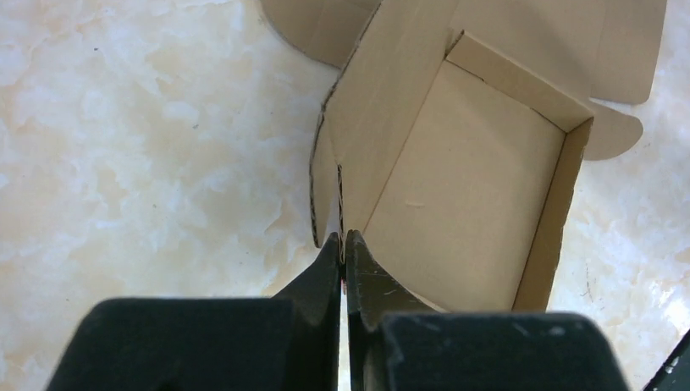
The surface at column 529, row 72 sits 0.287 metres from the camera.
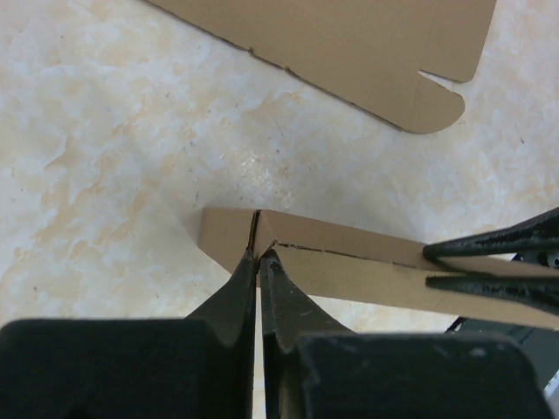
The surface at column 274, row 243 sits 0.144 metres from the camera.
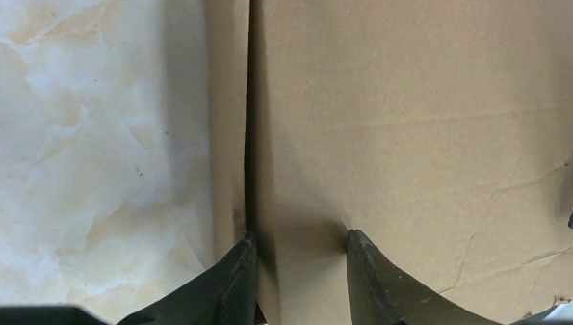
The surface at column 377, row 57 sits 0.144 metres from the camera.
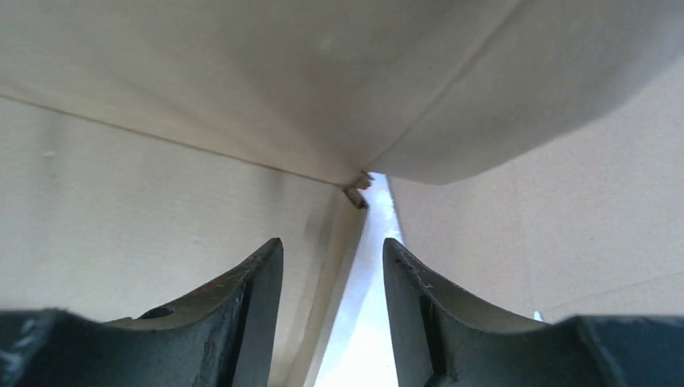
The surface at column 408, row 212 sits 0.172 metres from the camera.
